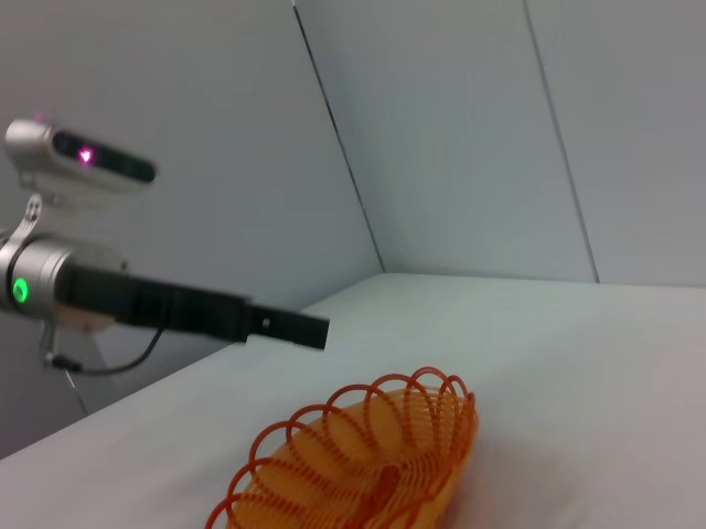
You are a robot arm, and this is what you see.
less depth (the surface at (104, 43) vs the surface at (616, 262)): the surface at (616, 262)
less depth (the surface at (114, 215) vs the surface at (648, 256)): the surface at (648, 256)
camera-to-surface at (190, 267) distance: 85.4 centimeters
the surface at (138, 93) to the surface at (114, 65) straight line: 4.0 centimeters
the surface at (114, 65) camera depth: 79.7 centimeters
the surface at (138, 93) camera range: 81.3 centimeters
